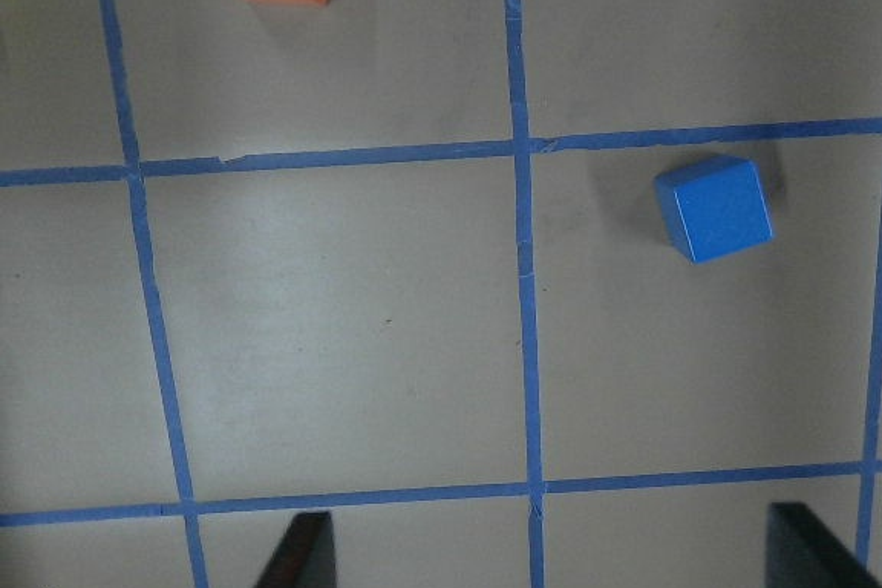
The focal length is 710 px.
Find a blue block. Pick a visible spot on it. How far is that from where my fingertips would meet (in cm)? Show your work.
Where the fingertips would meet: pixel (546, 524), depth ≈ 16.0 cm
Blue block: pixel (712, 201), depth ≈ 41.0 cm
Forward = object depth − fingertip depth = 41.0 − 16.0 = 25.0 cm
Right of the fingertips ≈ 11.5 cm
Down from the fingertips ≈ -9.7 cm
Total distance = √(forward² + right² + down²) = √(25.0² + 11.5² + (-9.7)²) = 29.2 cm
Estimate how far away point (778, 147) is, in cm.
45.5
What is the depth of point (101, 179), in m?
0.452
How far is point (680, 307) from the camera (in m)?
0.479
